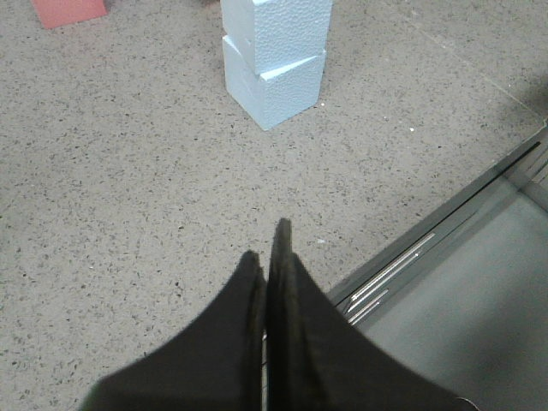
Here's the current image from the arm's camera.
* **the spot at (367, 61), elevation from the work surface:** 0.0 centimetres
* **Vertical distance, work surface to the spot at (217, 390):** 21.3 centimetres
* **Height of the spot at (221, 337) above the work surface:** 19.7 centimetres
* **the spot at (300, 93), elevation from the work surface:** 2.5 centimetres
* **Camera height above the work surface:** 27.4 centimetres
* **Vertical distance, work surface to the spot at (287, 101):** 2.3 centimetres
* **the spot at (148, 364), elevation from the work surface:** 20.6 centimetres
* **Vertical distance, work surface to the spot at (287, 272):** 17.8 centimetres
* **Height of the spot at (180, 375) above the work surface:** 20.9 centimetres
